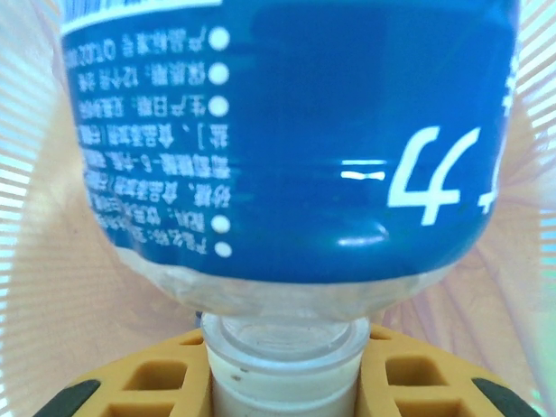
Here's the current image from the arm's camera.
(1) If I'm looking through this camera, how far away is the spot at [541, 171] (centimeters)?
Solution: About 15.7 centimeters from the camera.
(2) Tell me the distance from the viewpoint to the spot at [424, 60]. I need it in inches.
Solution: 1.8 inches from the camera.
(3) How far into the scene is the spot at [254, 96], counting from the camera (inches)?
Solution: 1.8 inches or so.
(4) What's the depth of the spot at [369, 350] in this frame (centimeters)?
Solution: The depth is 7.3 centimeters.
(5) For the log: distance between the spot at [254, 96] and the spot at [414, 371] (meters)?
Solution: 0.062 meters
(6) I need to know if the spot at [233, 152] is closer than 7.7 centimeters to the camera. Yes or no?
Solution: yes
